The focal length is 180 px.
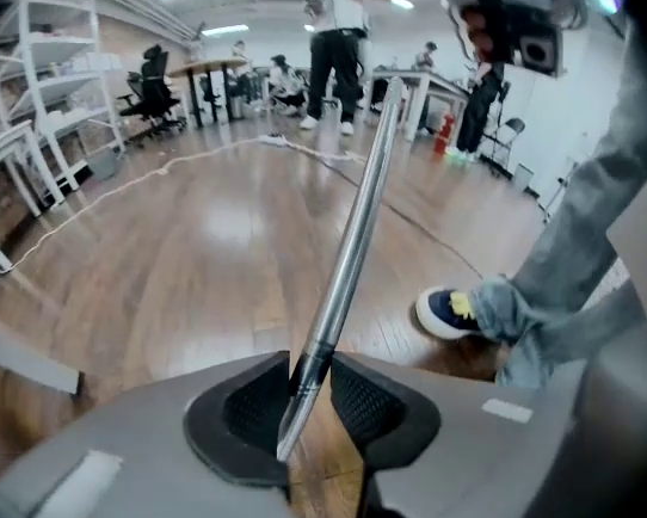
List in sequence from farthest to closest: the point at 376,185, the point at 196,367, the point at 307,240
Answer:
the point at 307,240, the point at 196,367, the point at 376,185

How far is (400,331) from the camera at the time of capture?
28.2 cm

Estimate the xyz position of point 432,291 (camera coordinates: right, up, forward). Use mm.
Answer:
(201, -58, 303)

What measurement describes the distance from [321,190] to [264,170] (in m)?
0.230

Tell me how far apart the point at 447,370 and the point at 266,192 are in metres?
0.576

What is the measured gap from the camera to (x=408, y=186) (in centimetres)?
62.6

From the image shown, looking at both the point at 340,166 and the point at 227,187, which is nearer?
the point at 227,187

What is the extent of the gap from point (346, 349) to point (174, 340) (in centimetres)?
26.8

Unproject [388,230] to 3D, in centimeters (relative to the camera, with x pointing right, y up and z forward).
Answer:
(16.2, 7.0, 43.7)

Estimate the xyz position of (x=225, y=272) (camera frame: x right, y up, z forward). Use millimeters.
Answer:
(-180, -24, 301)

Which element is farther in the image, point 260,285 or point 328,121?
point 328,121

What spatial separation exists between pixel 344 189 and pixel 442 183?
1.788 feet

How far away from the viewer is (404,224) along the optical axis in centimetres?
46.4

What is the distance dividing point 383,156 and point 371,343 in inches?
9.95

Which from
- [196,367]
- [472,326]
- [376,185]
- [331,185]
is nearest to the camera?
[376,185]

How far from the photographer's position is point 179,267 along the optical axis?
28.8 cm

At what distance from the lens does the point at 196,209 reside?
15.86 inches

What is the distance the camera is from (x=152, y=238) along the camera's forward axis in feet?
1.057

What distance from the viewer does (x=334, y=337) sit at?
0.104 m

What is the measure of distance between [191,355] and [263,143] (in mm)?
905

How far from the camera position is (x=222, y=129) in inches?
39.58

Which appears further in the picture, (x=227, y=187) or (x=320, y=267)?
(x=227, y=187)

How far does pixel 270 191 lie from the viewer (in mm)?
482
